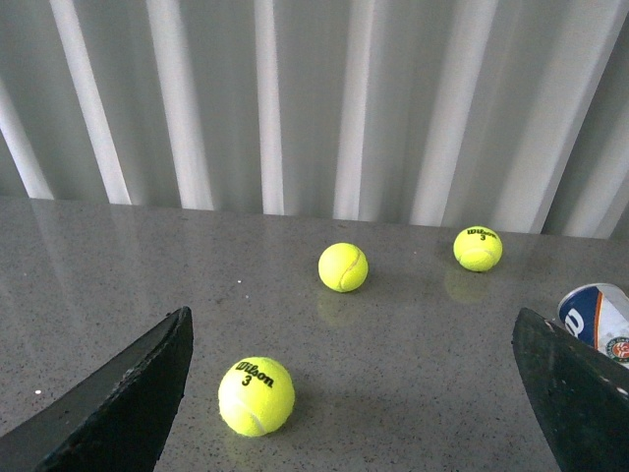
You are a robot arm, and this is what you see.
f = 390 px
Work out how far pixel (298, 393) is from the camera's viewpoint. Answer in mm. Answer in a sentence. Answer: Looking through the camera, pixel (298, 393) is about 395 millimetres away.
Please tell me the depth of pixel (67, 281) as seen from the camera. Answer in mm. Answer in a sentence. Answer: Pixel (67, 281) lies at roughly 531 millimetres from the camera.
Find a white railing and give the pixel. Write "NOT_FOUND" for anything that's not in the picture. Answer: NOT_FOUND
